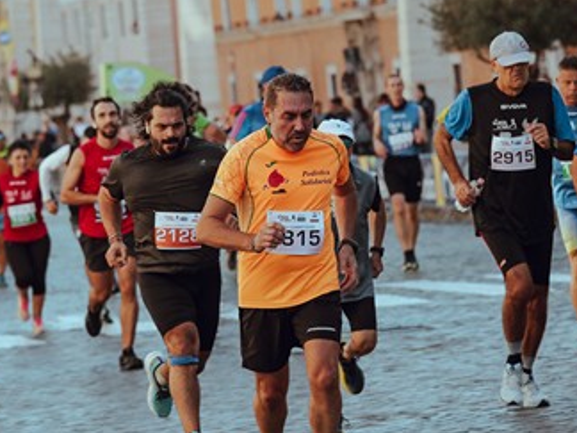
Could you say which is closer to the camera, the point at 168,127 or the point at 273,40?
the point at 168,127

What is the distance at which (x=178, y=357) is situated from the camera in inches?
512

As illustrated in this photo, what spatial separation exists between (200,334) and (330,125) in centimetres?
128

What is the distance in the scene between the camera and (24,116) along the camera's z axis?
79555 millimetres

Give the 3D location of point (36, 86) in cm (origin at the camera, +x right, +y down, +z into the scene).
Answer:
(-658, -339, 6885)

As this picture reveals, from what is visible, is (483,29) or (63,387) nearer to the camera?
(63,387)

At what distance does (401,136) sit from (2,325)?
476 centimetres

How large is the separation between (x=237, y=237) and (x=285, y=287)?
34cm

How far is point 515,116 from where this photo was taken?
13996mm

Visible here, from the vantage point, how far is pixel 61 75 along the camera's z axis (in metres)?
77.4

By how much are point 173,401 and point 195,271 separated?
0.67 metres

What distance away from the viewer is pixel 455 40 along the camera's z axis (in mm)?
43217

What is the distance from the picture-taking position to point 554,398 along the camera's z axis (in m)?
14.3

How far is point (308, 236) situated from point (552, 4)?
32846 mm

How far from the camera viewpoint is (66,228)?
44.1 metres

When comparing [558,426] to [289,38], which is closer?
[558,426]

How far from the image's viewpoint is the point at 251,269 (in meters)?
11.0

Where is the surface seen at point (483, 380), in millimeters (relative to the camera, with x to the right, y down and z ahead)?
(1166, 980, 15761)

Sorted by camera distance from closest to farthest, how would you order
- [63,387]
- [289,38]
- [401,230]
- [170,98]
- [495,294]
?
[170,98], [63,387], [495,294], [401,230], [289,38]

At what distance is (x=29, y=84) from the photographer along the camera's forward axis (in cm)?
7555

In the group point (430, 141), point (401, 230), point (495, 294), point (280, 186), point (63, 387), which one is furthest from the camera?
point (430, 141)

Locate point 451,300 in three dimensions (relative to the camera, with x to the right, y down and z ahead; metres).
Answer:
(1.37, 0.70, 22.09)

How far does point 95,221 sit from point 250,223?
887cm
